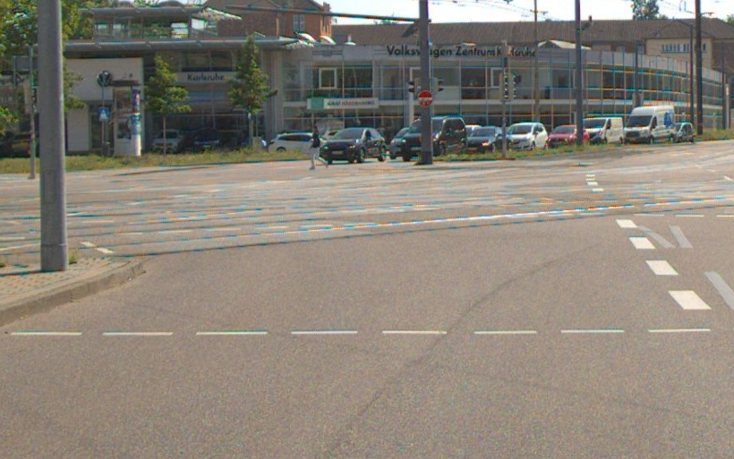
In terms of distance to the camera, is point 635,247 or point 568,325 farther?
point 635,247

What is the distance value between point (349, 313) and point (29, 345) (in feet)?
9.21

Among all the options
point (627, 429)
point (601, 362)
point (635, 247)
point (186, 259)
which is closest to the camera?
point (627, 429)

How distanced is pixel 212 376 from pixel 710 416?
322 centimetres

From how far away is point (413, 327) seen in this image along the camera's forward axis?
11566mm

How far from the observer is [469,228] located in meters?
21.1

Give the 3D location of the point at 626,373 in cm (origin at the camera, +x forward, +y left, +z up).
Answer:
(923, -166, -89)

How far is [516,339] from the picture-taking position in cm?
1078

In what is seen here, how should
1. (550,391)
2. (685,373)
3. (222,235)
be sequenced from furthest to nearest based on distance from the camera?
(222,235) → (685,373) → (550,391)

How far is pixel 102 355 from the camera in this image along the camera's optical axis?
1020 cm

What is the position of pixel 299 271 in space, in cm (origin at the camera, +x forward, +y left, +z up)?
(1591, 71, -43)

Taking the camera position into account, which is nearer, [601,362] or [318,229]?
[601,362]

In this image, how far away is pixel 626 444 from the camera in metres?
7.09

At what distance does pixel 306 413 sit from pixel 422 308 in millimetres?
4976

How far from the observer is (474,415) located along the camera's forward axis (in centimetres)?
796

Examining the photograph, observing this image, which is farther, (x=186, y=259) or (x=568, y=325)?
(x=186, y=259)

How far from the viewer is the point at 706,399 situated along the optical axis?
8276 millimetres

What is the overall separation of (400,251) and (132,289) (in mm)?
4611

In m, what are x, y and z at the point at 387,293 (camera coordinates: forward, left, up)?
(13.88, -0.20, -0.58)

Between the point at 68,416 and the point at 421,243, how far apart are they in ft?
37.3

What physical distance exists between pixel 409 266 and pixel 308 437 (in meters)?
8.97

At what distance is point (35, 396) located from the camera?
8733 mm

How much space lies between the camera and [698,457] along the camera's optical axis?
22.1 ft
